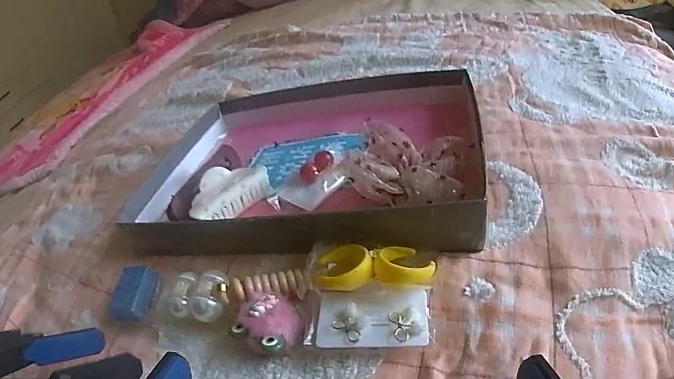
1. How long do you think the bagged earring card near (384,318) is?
~6.7 cm.
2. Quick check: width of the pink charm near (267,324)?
~4.0 cm.
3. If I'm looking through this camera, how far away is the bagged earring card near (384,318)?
~22.7 cm.
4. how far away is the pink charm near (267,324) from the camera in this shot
~22.9 cm.
